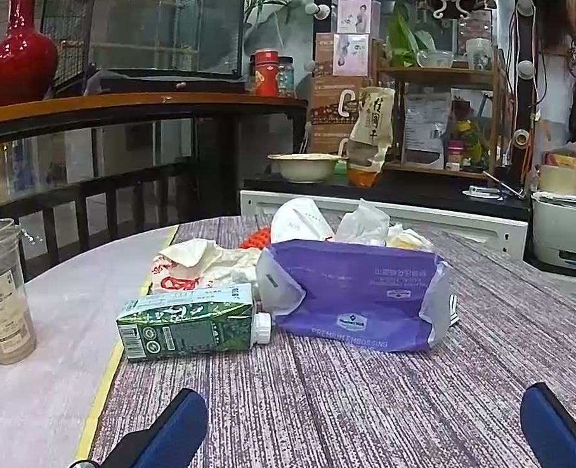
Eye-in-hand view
Operator: Which has the lower depth value, pixel <69, 404> or the purple tissue pack seen at <357, 297>?
Robot: Pixel <69, 404>.
Operator: The green drink carton seen at <189, 321> closer than 200 millimetres to the lens? True or false?
Robot: False.
Operator: In this picture, how far from the camera is pixel <196, 456>?
Robot: 213 millimetres.
